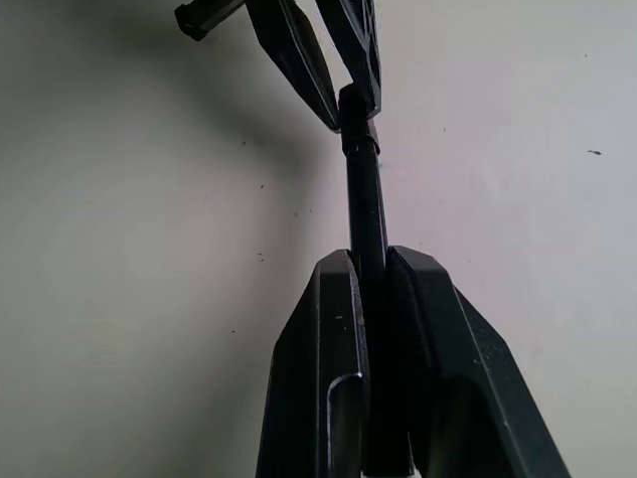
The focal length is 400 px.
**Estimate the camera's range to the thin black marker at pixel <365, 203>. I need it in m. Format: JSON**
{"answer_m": 0.101}

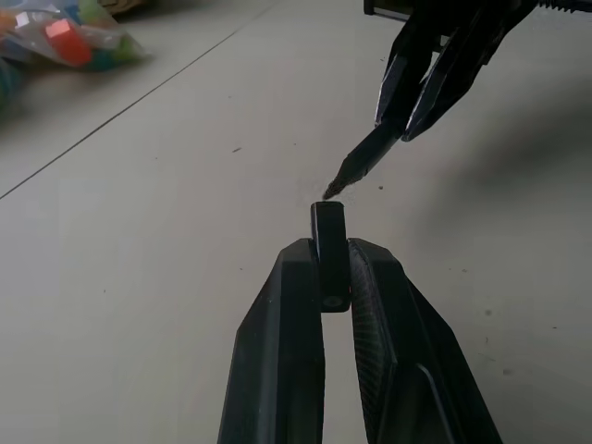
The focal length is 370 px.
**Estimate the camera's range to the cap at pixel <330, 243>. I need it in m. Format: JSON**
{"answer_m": 0.096}

